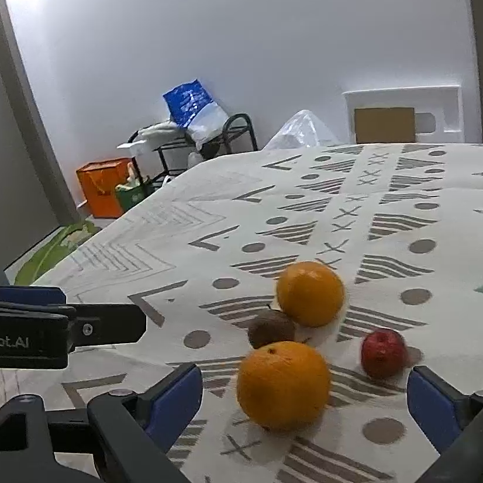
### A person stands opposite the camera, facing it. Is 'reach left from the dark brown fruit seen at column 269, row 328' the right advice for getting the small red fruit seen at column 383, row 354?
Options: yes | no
yes

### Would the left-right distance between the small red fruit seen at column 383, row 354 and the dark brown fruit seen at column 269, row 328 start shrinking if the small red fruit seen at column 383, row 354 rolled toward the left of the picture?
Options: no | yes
yes

